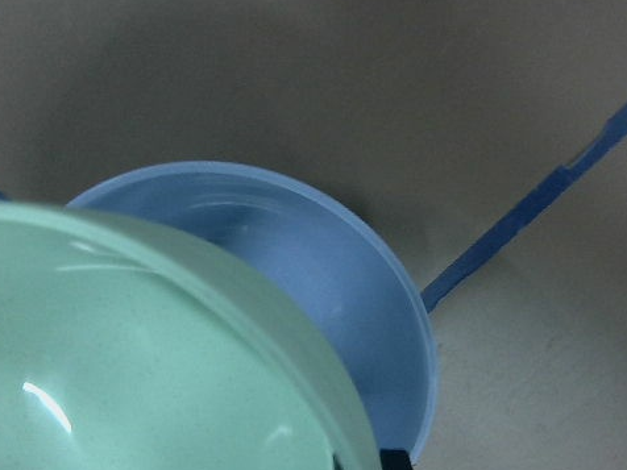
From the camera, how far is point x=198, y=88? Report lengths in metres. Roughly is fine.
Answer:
Somewhere near 0.25 metres.
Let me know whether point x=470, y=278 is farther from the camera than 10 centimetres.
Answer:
yes
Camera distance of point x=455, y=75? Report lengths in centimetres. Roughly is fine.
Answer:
Roughly 24 centimetres from the viewpoint.
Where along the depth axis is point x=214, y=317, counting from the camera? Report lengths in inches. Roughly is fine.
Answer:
I'd estimate 7 inches.
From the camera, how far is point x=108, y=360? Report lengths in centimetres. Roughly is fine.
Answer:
Maybe 18 centimetres.
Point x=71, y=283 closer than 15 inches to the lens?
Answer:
yes
